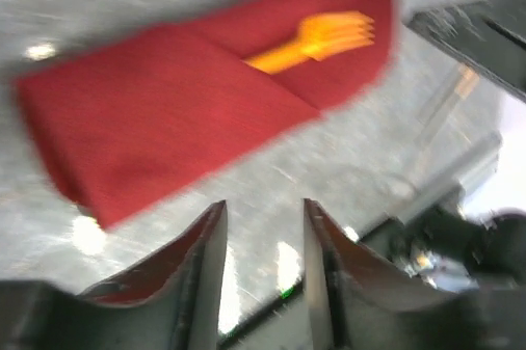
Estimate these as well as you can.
1. Ignore everything else; how wide is the cloth at column 132, row 118?
Roughly 8.2cm.
2. Which of the two, the orange fork at column 329, row 33 or the cloth at column 132, row 118, is further from the camera?
The orange fork is more distant.
